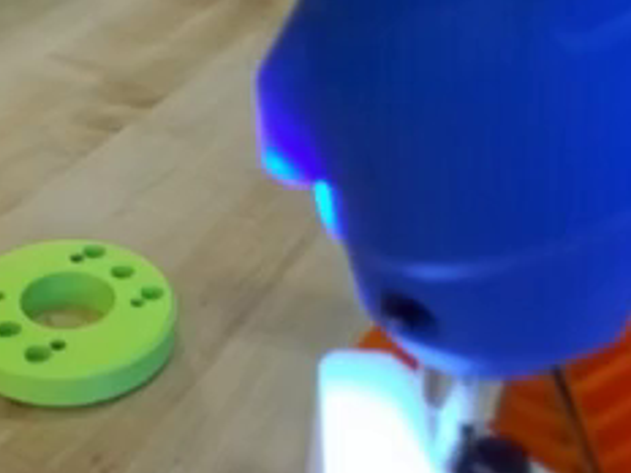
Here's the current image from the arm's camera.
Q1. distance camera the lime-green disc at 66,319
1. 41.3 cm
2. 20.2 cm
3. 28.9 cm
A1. 1. 41.3 cm

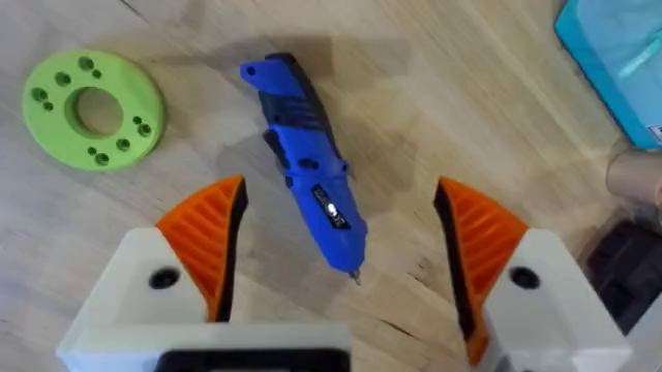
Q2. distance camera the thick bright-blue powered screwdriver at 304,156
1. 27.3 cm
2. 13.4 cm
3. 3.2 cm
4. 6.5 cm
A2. 1. 27.3 cm

